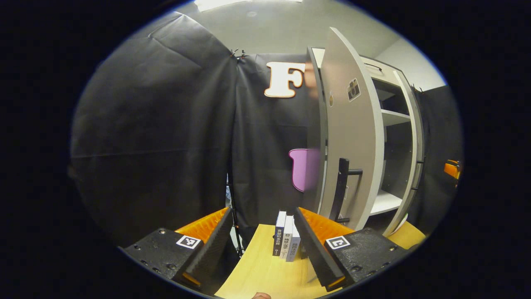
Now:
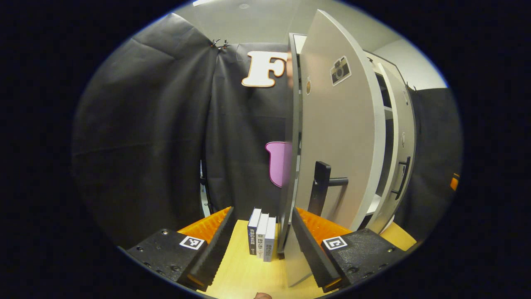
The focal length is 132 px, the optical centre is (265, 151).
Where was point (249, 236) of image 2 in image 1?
[276, 237]
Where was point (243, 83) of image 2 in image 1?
[265, 93]
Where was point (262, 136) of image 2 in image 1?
[285, 144]
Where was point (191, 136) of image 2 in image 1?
[220, 143]
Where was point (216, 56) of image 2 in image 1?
[236, 66]
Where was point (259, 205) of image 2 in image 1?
[282, 208]
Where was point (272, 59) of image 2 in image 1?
[290, 70]
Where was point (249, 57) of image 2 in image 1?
[269, 68]
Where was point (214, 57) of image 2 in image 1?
[234, 67]
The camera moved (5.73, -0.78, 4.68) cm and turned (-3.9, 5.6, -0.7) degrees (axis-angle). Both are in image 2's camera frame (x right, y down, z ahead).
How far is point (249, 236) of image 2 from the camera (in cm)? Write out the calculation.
In image 1: (276, 237)
Lens distortion: too large to triangulate
Depth ≈ 42.5 cm
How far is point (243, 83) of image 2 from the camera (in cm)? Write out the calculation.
In image 1: (265, 93)
Lens distortion: too large to triangulate
Depth ≈ 61.5 cm
